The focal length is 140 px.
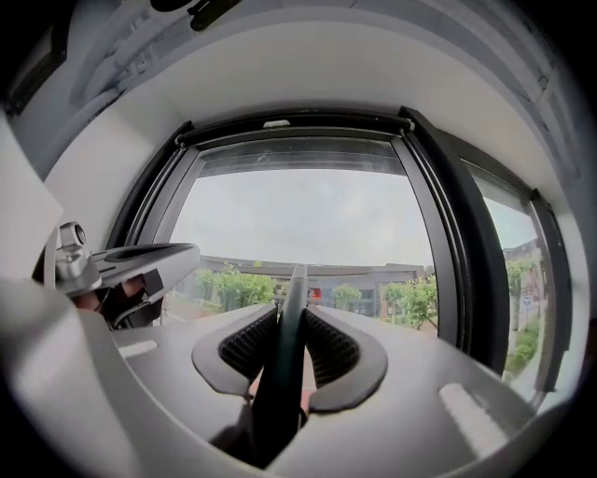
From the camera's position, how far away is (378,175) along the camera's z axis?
36.6 centimetres

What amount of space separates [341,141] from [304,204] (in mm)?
284

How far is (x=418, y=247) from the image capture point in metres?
0.28

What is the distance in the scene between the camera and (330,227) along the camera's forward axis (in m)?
0.34

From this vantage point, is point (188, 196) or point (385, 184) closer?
point (385, 184)

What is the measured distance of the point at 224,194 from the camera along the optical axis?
16.08 inches

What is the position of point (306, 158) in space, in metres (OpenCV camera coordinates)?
(0.031, -0.248, 0.413)

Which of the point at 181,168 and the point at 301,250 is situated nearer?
the point at 301,250

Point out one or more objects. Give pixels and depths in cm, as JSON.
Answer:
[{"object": "dark bar", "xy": [285, 359], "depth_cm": 6.4}]

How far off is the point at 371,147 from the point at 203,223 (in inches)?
23.57

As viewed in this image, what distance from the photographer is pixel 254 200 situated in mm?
389

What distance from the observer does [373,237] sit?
31.7 centimetres

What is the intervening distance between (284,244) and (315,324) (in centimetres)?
26.6

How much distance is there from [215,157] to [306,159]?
363 mm

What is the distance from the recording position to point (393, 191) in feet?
1.13

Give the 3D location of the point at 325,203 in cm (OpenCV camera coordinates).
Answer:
(7.4, -8.5, 36.0)

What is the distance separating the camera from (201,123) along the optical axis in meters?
0.44

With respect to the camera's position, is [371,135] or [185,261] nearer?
[185,261]
